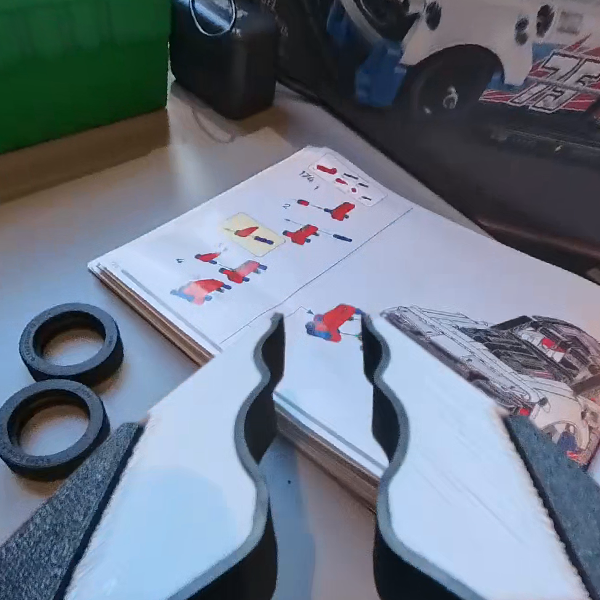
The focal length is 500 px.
Order the spot at x=485, y=161 and the spot at x=363, y=284 by distance to the camera: which is closest? -> spot at x=363, y=284
How far into the scene is the spot at x=342, y=328, counting from the camera, in millimeters? Digits only. -> 255
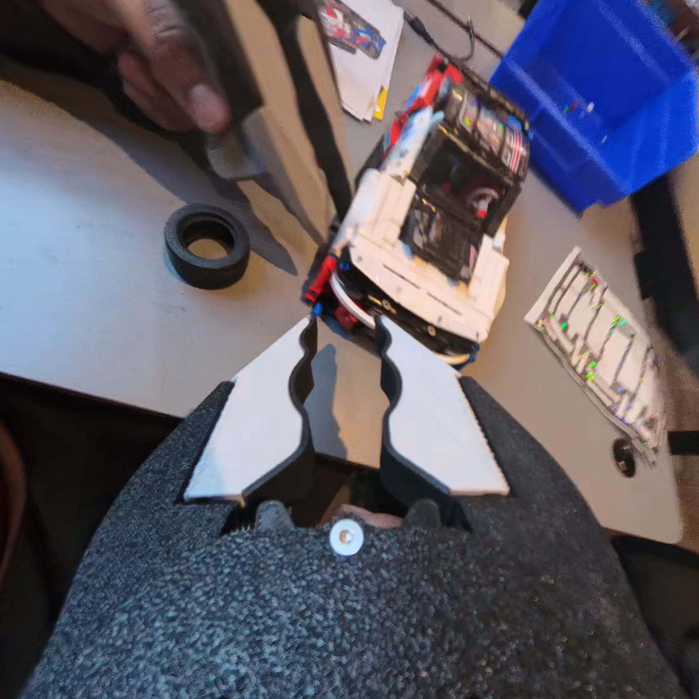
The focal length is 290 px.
Order the spot at x=23, y=244 and the spot at x=399, y=494 by distance to the camera: which is closest? -> spot at x=399, y=494
How far into the scene is the spot at x=409, y=222, counting from the camera, in millimeters? Digits only. -> 183
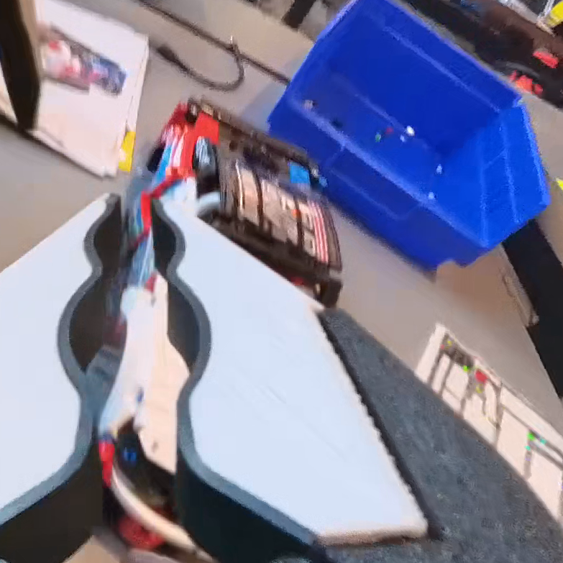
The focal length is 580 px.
Order the spot at x=422, y=462 and the spot at x=451, y=113 by distance to the camera: which is closest? -> spot at x=422, y=462
How far into the scene is the spot at x=98, y=157, counting from the camera, in millimeters? Digits only. -> 361
